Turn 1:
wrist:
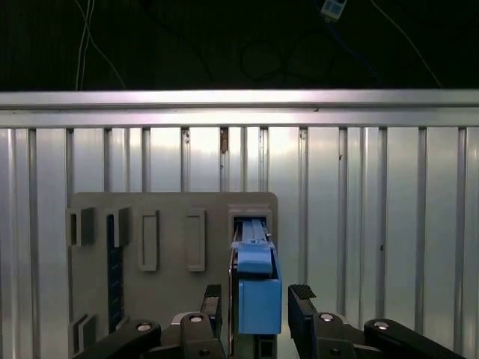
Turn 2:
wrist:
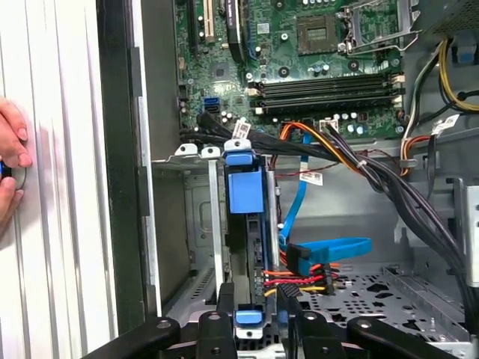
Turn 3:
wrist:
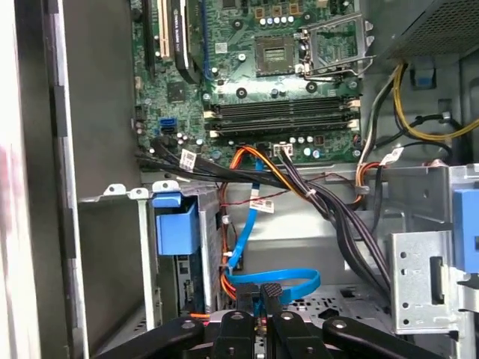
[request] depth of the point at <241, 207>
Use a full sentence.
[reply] The z-distance from the camera to the point at <241, 207> is 34.2 cm.
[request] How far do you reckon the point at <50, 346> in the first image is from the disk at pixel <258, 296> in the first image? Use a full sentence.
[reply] A straight line from the point at <50, 346> in the first image to the disk at pixel <258, 296> in the first image would be 29.3 cm long.
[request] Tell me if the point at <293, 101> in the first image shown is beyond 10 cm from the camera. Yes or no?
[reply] yes
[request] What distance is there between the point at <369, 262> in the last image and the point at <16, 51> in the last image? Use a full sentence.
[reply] Measured in 3D, the distance from the point at <369, 262> in the last image to the point at <16, 51> in the last image is 28.1 cm.
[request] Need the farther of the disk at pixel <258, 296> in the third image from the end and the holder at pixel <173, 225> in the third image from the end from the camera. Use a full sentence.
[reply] Between the disk at pixel <258, 296> in the third image from the end and the holder at pixel <173, 225> in the third image from the end, the one lying at greater depth is the holder.
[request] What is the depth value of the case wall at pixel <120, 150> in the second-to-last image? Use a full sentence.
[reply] The case wall at pixel <120, 150> in the second-to-last image appears at a camera distance of 18.4 cm.
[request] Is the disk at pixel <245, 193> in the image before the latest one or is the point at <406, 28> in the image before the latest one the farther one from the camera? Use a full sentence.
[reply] Ranking the disk at pixel <245, 193> in the image before the latest one and the point at <406, 28> in the image before the latest one by depth, the farther comes out as the point at <406, 28> in the image before the latest one.
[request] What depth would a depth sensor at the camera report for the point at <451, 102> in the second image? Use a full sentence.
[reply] By my estimate, the point at <451, 102> in the second image is 28.5 cm from the camera.
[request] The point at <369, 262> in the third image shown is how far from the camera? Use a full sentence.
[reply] The point at <369, 262> in the third image shown is at a depth of 23.0 cm.
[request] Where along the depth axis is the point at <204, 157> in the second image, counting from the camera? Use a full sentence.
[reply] The distance between the lens and the point at <204, 157> in the second image is 19.4 cm.
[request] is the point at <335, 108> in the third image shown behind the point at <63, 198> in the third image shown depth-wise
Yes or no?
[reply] yes
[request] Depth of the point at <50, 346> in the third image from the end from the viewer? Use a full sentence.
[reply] The camera sees the point at <50, 346> in the third image from the end at a depth of 31.1 cm.
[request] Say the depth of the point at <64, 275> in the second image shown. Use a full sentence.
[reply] The depth of the point at <64, 275> in the second image shown is 37.8 cm.
